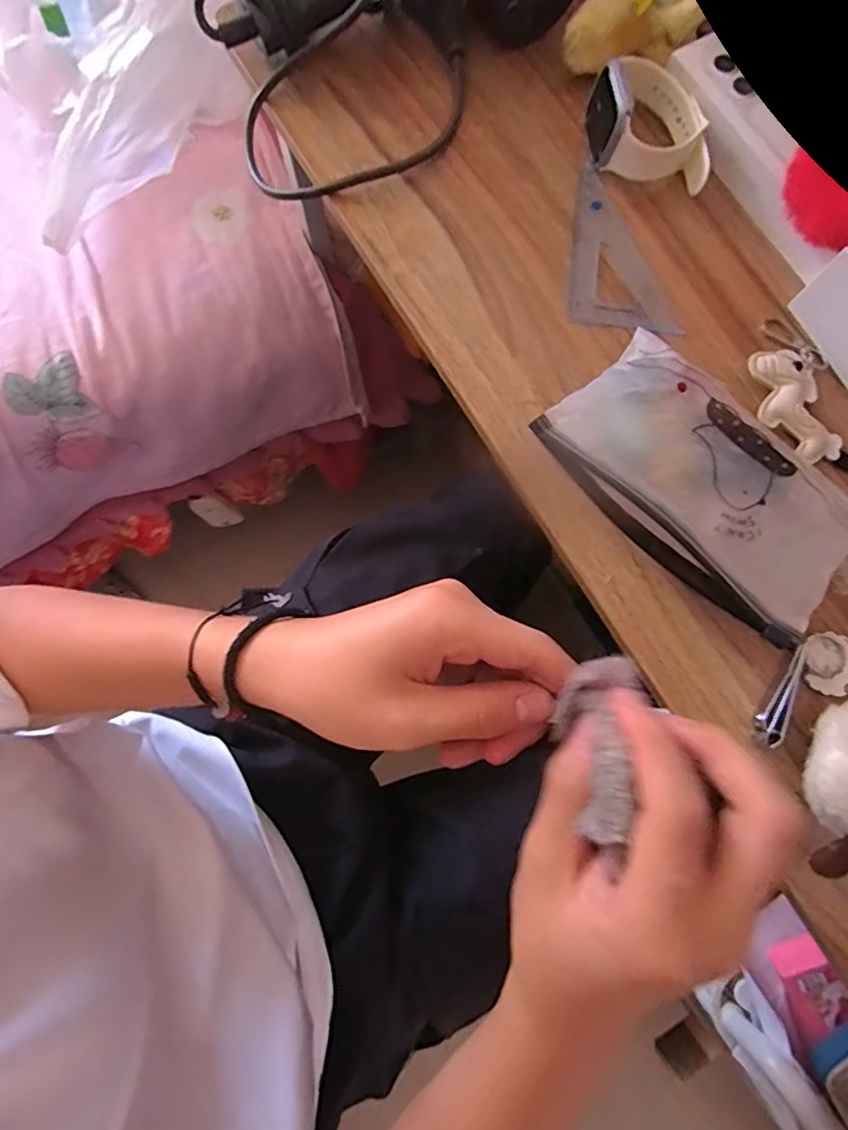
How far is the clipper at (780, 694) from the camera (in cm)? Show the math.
Edges: (799, 645), (768, 748)
Real size ≈ 5.5 cm
Size in pixels = √((799 - 768)² + (748 - 645)²) = 108 px
Focal length ≈ 570 px
Depth = focal length × real size / size in pixels = 570 × 5.5 / 108 = 29.0 cm
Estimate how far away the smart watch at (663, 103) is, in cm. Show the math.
Edges: (642, 57), (642, 182)
Real size ≈ 7.6 cm
Size in pixels = 182 - 57 = 125 px
Depth = focal length × real size / size in pixels = 570 × 7.6 / 125 = 34.7 cm
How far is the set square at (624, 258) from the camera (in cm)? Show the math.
Edges: (586, 158), (678, 335)
Real size ≈ 12.4 cm
Size in pixels = √((678 - 586)² + (335 - 158)²) = 199 px
Depth = focal length × real size / size in pixels = 570 × 12.4 / 199 = 35.5 cm
